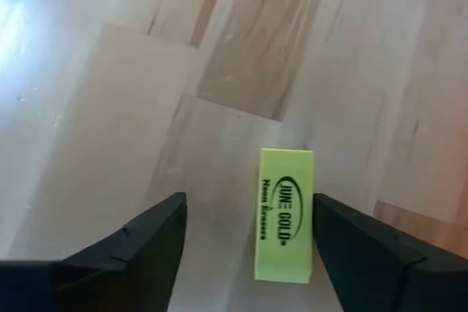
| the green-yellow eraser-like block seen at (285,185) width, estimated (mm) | 20 |
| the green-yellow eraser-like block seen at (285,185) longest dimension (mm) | 48 |
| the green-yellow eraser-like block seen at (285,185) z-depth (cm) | 10.4 |
